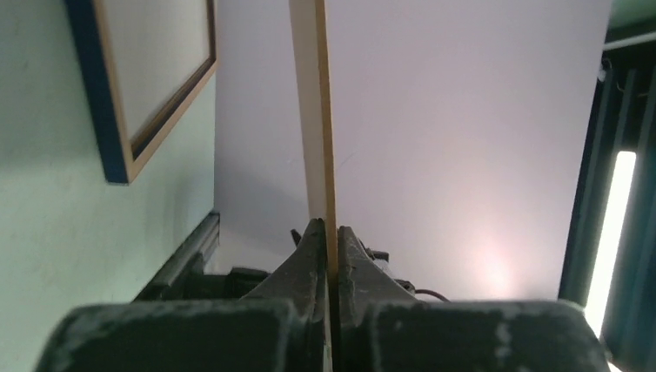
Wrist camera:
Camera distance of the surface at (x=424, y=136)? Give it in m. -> 0.908 m from the camera.
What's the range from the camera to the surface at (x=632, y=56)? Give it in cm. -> It's 204.2 cm away.
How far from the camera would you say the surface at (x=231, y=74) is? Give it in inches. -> 32.8 in or so.
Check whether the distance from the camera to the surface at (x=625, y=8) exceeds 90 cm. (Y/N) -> Y
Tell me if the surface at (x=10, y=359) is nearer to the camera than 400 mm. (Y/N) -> Y
